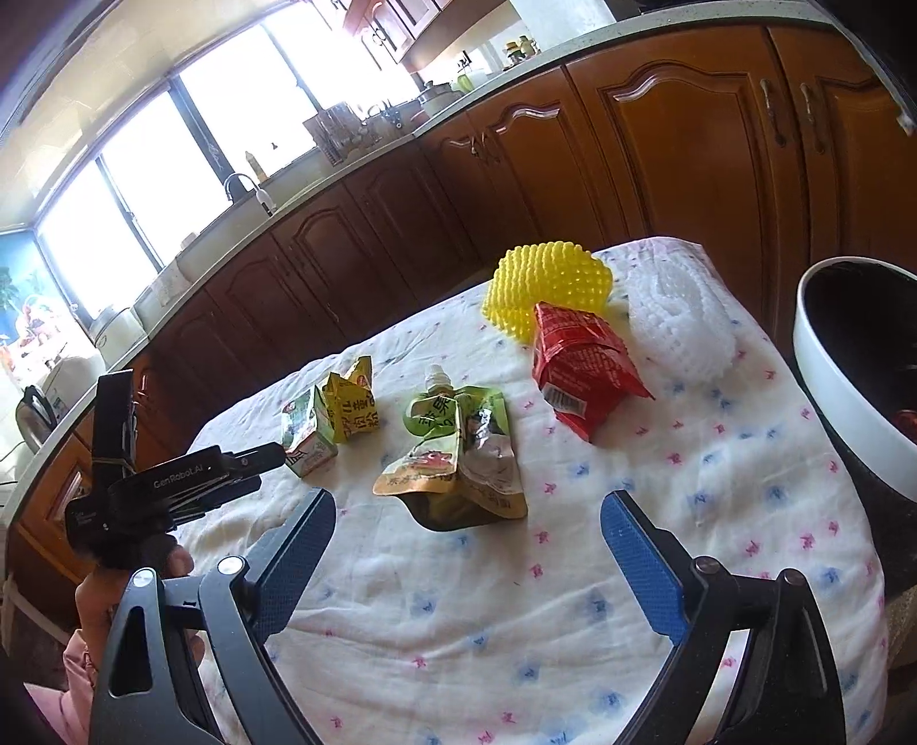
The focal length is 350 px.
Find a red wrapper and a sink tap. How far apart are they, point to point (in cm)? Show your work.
Red wrapper: at (584, 371), depth ≈ 18.4 cm
Sink tap: at (262, 195), depth ≈ 134.2 cm
Gap across the image ≈ 144.7 cm
Depth gap = 134.2 − 18.4 = 115.8 cm
Distance = √(gap across the image² + depth gap²) = √(144.7² + 115.8²) = 185.3 cm
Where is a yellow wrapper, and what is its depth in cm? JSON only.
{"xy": [348, 399], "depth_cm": 28.3}
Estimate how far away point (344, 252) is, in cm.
131.2
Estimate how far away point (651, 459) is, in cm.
16.4
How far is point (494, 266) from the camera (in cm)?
149.0
